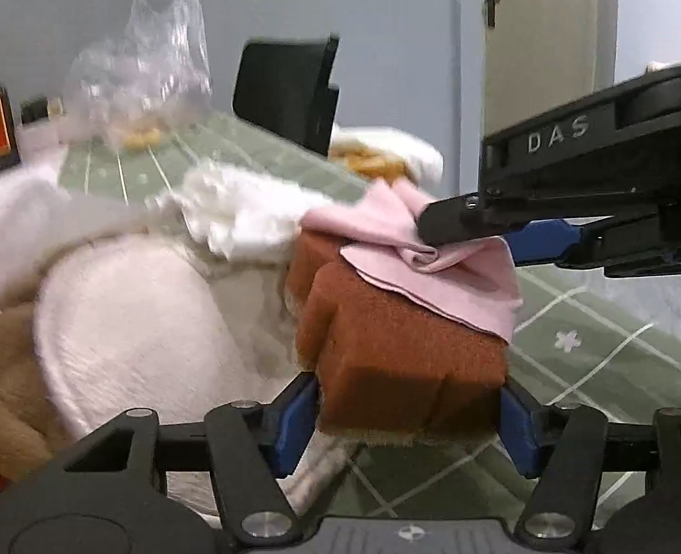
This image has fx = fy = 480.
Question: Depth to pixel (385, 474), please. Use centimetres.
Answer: 16.9

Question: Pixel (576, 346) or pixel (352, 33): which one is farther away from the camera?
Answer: pixel (352, 33)

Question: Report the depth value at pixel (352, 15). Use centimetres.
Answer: 112.2

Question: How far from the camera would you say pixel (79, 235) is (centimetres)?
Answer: 14.7

